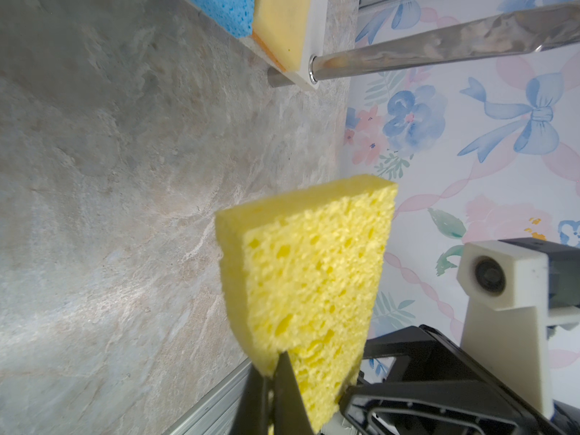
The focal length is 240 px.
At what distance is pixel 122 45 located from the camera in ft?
0.60

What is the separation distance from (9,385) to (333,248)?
23.8 centimetres

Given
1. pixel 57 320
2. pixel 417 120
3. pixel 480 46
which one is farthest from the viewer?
pixel 417 120

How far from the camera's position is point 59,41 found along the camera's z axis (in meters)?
0.15

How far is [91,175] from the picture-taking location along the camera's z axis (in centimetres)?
17.6

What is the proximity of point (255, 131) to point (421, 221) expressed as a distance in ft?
1.64

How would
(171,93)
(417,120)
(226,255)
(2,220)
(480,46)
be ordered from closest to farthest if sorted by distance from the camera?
(226,255) < (2,220) < (171,93) < (480,46) < (417,120)

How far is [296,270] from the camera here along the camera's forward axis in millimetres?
79

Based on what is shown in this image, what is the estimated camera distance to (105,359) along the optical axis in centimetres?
20.2

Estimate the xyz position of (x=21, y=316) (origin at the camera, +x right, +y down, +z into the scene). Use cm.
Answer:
(-18.5, 6.4, 15.0)

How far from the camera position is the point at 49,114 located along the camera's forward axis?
0.497ft

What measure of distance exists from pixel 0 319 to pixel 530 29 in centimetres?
45.4

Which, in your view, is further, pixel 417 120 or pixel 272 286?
pixel 417 120

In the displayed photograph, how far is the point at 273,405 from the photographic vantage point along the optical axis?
0.07 metres

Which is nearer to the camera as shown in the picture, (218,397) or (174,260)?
(174,260)

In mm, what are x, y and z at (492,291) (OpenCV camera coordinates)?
(116, 40, 150)

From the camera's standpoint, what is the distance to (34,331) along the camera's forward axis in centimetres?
15.7

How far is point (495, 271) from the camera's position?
0.15m

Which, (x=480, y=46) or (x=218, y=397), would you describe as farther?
(x=218, y=397)

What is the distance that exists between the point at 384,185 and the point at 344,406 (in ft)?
0.36

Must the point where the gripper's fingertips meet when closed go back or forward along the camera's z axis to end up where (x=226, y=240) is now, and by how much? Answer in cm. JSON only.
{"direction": "back", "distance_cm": 2.5}

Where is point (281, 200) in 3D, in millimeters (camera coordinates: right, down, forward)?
(-3, -5, 80)

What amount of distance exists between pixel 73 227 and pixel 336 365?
0.20m

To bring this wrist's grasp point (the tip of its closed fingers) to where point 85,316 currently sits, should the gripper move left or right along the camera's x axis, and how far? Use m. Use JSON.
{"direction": "left", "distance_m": 0.159}

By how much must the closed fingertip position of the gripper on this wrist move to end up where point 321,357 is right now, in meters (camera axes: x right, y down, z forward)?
(0.022, 0.004, 0.013)

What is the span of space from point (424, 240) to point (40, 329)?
2.320 feet

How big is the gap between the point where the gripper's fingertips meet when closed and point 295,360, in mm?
11
